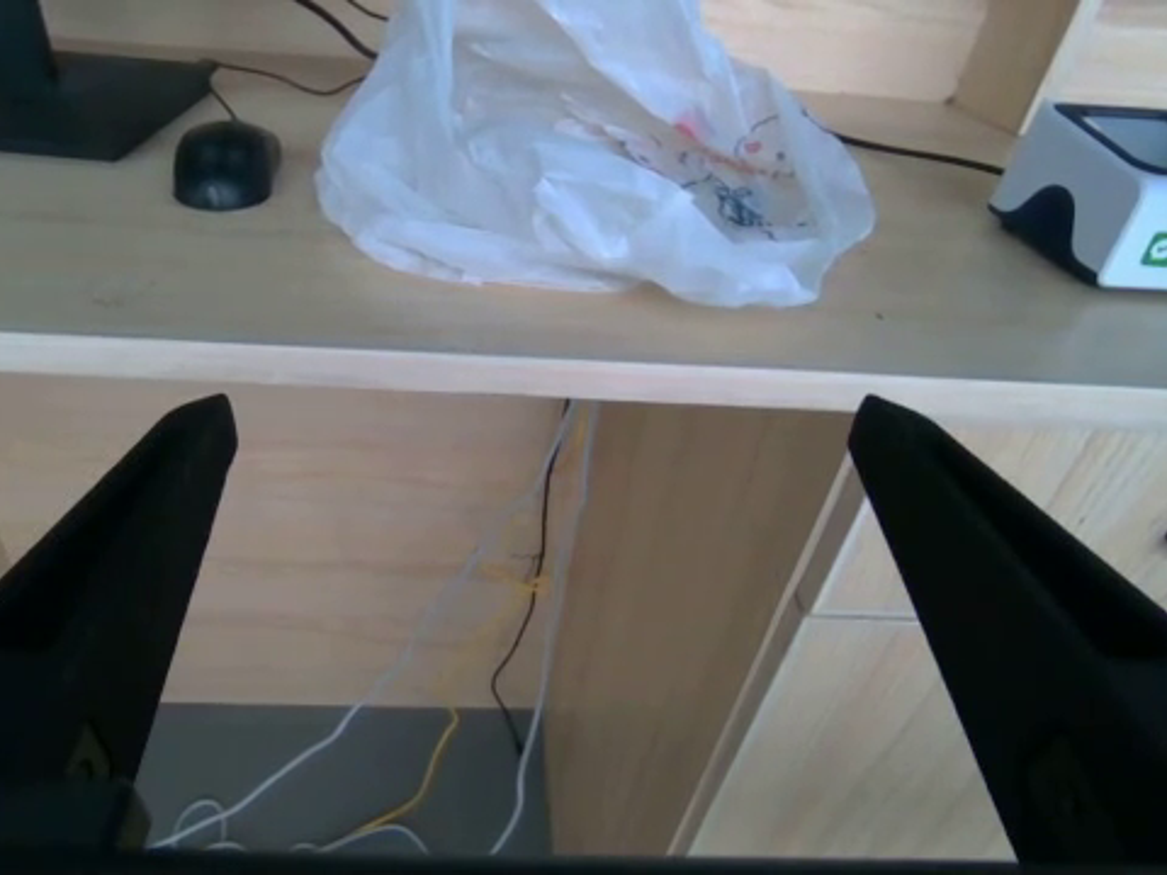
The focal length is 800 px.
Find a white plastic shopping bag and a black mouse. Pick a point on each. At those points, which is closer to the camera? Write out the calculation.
White plastic shopping bag: pixel (565, 154), depth ≈ 29.9 cm
Black mouse: pixel (229, 149), depth ≈ 41.9 cm
Depths: 29.9 < 41.9
Answer: white plastic shopping bag
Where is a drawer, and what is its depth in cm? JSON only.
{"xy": [1126, 484], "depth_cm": 36.9}
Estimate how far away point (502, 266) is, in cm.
35.1
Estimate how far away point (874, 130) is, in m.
0.633
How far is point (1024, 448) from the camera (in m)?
0.353
